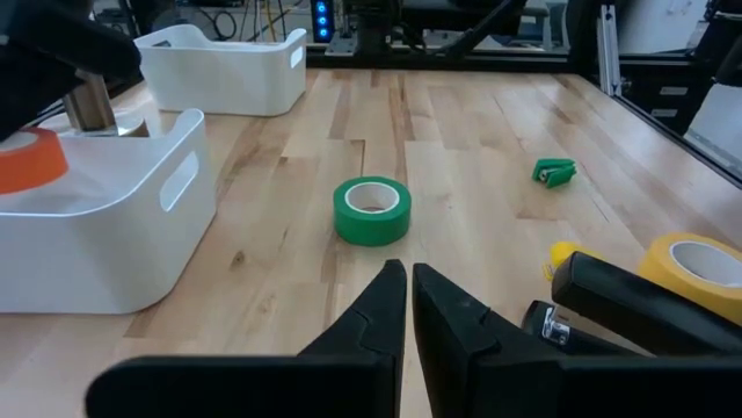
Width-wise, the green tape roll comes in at 2 in.
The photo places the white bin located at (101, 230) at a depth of 7 in.
